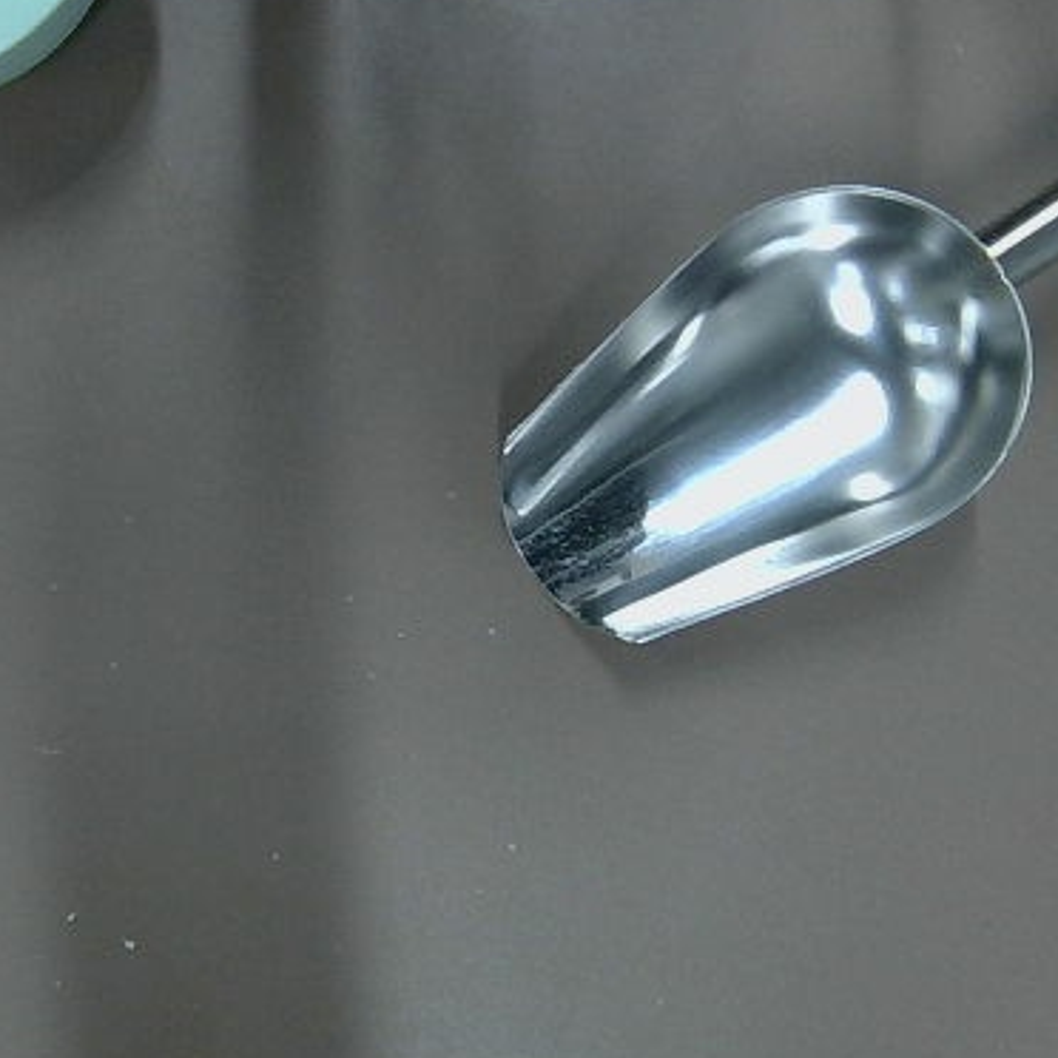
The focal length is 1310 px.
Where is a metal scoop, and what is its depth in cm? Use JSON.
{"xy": [820, 382], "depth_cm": 36.9}
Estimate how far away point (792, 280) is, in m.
0.369
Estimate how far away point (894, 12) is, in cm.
40.2
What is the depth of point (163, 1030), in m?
0.392
